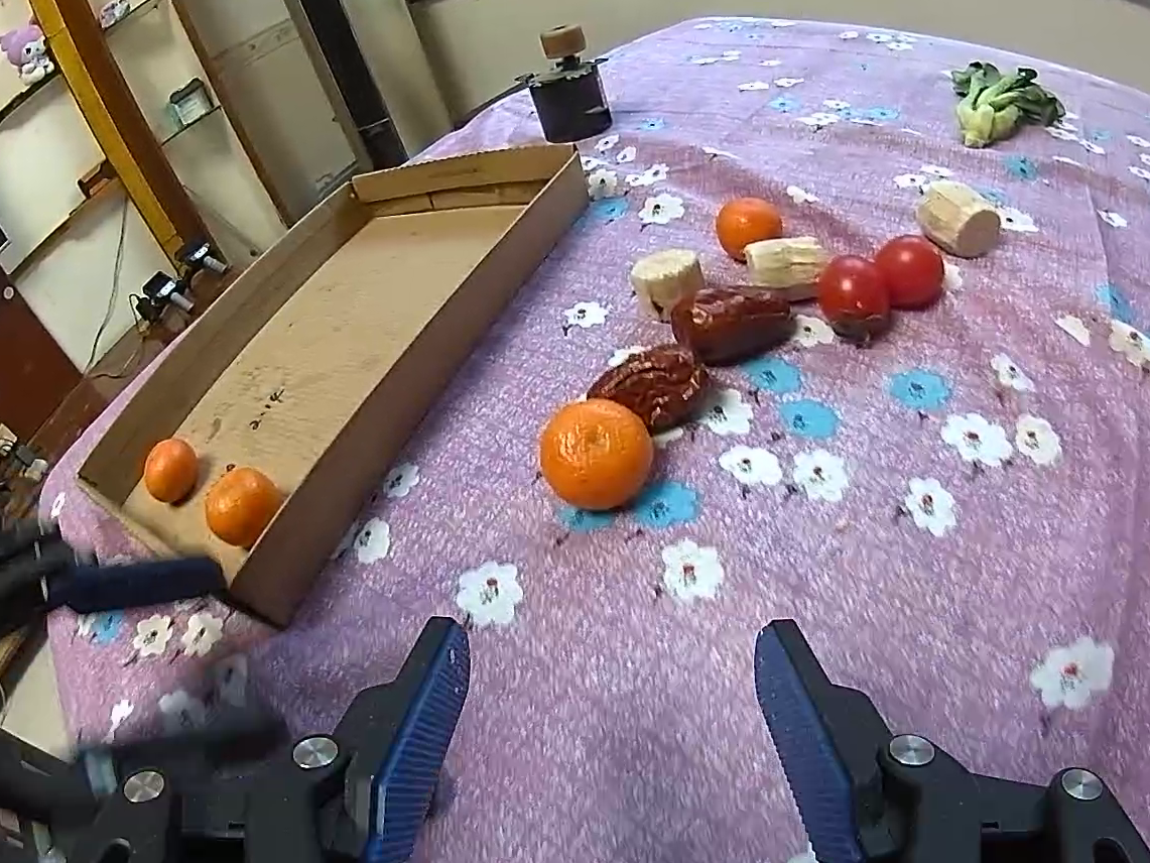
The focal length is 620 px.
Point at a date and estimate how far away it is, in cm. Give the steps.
Pixel: (723, 324)
Edges: (731, 288), (731, 362)
Apparent span = 362 − 288 = 74 px
Physical span ≈ 2.9 cm
Distance from the camera = focal length × physical span / apparent span = 620 × 2.9 / 74 = 24.3 cm
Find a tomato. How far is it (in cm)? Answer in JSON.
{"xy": [913, 265], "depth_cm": 22.2}
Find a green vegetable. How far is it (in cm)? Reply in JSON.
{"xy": [997, 106], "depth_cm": 32.2}
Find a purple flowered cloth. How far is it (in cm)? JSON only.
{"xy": [1093, 520], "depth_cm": 15.8}
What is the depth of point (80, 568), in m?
0.133
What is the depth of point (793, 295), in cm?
25.0
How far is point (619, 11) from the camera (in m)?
1.326
